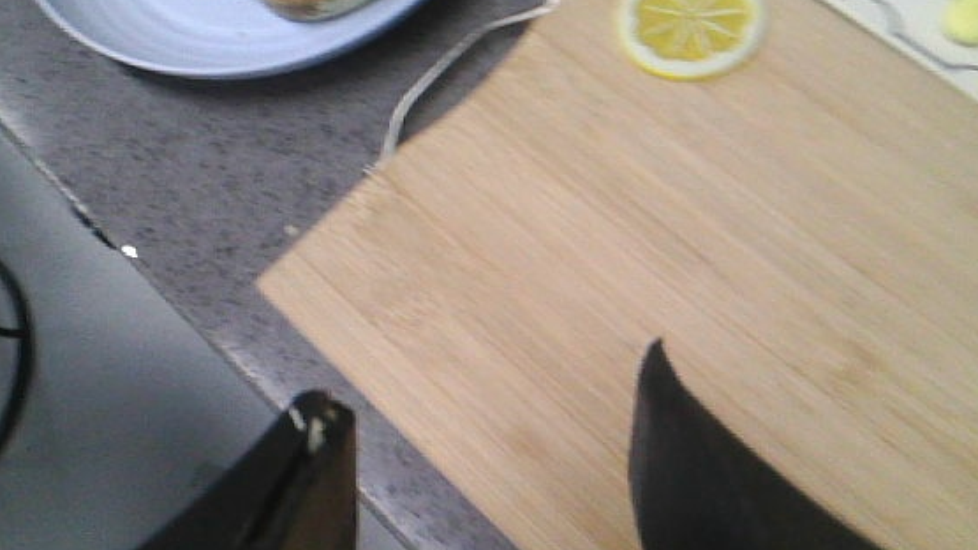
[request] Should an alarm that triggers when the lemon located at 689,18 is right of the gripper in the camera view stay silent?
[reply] No.
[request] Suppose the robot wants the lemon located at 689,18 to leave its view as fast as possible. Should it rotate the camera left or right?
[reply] Left.
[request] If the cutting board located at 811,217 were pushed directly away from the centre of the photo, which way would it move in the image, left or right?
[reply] Right.
